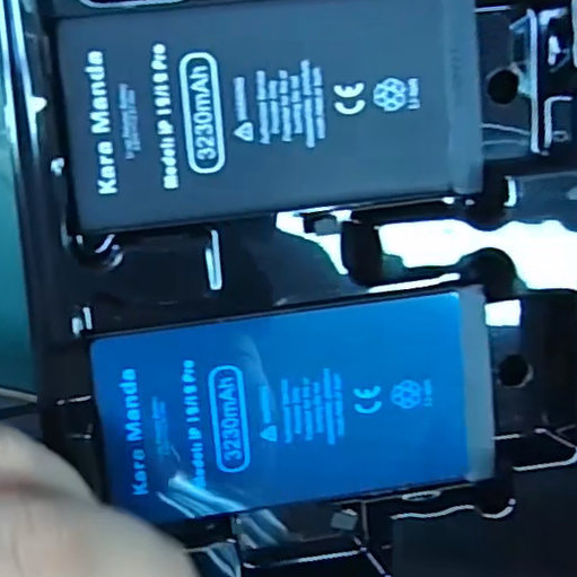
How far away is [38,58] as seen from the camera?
0.127m

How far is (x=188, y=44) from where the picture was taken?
134 mm

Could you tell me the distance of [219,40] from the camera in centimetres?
13.5

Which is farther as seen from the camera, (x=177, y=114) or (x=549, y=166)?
(x=549, y=166)

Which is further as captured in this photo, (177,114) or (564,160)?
(564,160)

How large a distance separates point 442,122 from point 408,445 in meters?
0.070

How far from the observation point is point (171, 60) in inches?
5.23

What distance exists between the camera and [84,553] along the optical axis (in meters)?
0.087

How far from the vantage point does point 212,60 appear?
135 millimetres

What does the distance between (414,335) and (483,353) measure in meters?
0.017

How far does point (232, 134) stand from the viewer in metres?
0.139

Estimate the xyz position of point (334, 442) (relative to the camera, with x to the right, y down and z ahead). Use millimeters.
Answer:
(8, 33, 155)

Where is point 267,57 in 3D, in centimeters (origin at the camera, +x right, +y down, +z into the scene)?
(-0.5, -4.7, 13.8)

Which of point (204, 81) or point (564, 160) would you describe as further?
point (564, 160)

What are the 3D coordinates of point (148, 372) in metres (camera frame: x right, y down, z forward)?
(-0.030, 0.017, 0.141)

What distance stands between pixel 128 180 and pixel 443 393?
0.271ft

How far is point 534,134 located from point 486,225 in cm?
2.7

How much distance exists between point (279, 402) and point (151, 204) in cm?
5.0

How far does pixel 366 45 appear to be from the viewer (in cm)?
14.4

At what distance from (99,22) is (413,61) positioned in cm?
6.4

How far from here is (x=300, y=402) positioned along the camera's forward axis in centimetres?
15.1
